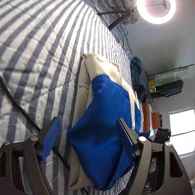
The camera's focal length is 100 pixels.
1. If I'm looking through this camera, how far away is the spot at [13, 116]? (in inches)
2.8 in
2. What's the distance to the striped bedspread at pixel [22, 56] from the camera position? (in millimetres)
84 mm
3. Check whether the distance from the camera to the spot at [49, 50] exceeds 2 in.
yes
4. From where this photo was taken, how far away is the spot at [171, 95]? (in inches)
86.0 in
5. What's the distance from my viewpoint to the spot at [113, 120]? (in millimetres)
147 mm
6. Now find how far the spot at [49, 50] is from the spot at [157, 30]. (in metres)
1.957 m
